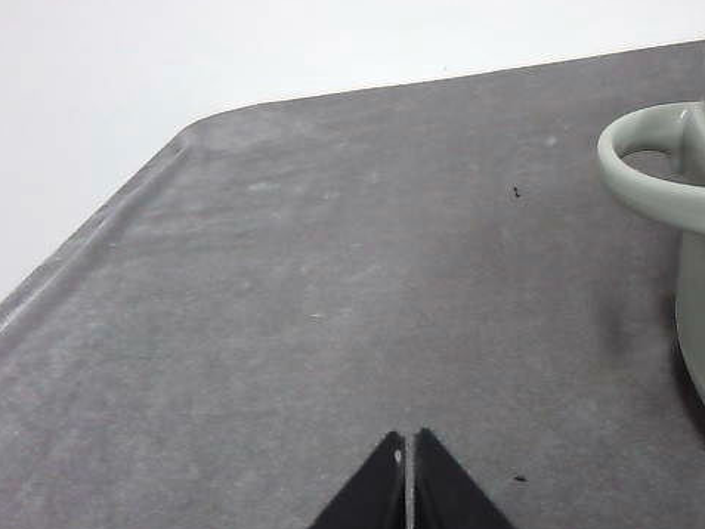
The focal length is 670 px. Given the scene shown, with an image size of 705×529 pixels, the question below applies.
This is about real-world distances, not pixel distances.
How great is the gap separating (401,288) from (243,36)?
1.513 ft

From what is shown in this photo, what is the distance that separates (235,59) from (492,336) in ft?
1.751

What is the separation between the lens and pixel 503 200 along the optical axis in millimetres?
461

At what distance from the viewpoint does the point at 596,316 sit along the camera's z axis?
32.9cm

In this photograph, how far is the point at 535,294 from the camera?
35.8 centimetres

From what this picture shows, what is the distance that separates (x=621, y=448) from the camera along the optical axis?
256 millimetres

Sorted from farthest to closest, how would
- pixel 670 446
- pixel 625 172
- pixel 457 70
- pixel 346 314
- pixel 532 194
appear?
pixel 457 70 → pixel 532 194 → pixel 346 314 → pixel 670 446 → pixel 625 172

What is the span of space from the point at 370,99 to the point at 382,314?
419 millimetres

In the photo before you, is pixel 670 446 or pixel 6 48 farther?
pixel 6 48

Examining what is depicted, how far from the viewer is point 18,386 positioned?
396mm

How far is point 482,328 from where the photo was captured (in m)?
0.344

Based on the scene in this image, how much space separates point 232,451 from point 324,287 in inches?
5.19

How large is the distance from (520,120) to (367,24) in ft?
0.736

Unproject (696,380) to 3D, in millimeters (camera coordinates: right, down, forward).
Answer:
(126, 42, 234)

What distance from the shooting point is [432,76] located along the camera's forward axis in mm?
732

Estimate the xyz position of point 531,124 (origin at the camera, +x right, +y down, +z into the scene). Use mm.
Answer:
(153, -120, 570)

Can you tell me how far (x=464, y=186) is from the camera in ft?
1.620

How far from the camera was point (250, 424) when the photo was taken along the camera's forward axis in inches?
12.70

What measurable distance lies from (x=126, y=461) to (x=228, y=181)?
1.101 feet

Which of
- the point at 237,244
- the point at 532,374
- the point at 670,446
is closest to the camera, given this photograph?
the point at 670,446

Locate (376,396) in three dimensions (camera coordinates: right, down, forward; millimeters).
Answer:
(11, 63, 319)

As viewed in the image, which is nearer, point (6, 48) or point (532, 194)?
point (532, 194)

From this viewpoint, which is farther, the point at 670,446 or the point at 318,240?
the point at 318,240
